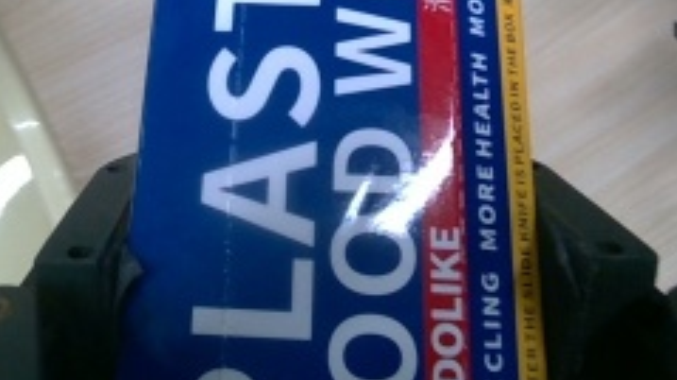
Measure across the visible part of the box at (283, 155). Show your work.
Real size ≈ 5.4 cm
Edge pixels: (140, 155), (528, 155)
Apparent size = 528 - 140 = 388 px
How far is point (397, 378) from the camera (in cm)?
7.7
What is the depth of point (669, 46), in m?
0.390
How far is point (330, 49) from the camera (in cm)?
9.0
